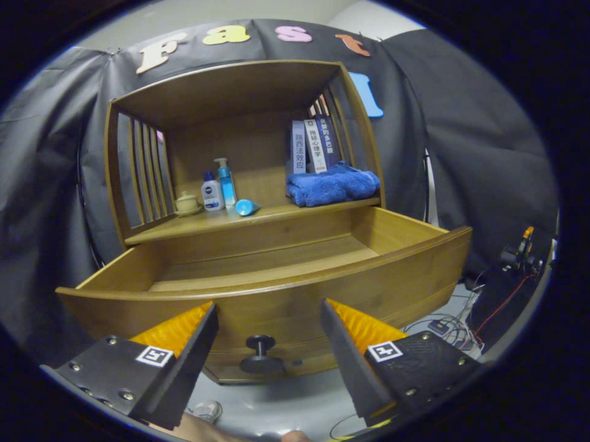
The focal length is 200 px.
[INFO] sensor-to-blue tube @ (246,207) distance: 37 centimeters
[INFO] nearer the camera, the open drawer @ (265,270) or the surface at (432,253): the surface at (432,253)
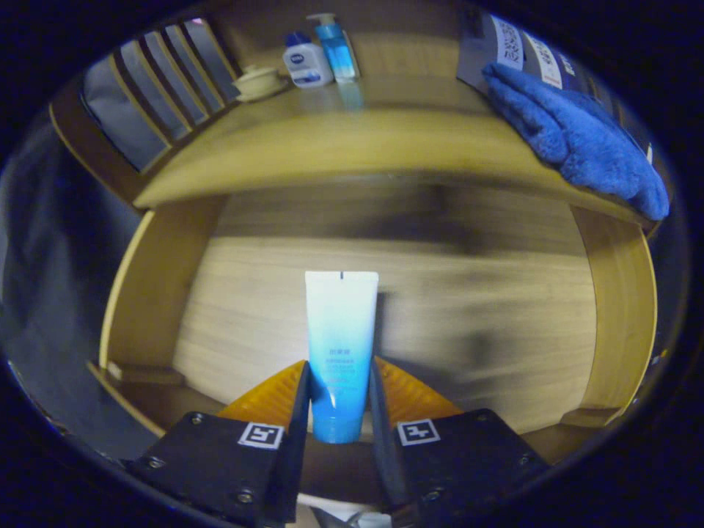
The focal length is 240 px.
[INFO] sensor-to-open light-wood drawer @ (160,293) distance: 21 centimeters
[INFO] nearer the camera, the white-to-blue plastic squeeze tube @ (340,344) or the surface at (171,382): the white-to-blue plastic squeeze tube @ (340,344)
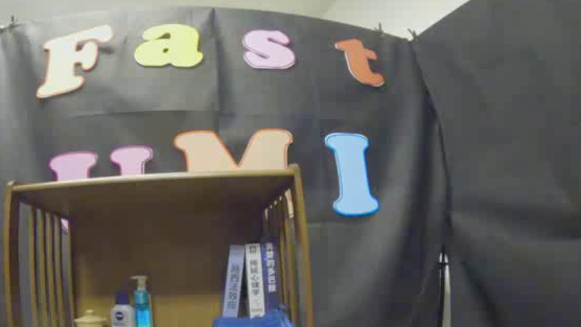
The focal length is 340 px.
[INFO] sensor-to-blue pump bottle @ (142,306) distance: 70 centimeters
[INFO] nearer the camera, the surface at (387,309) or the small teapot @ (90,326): the small teapot @ (90,326)
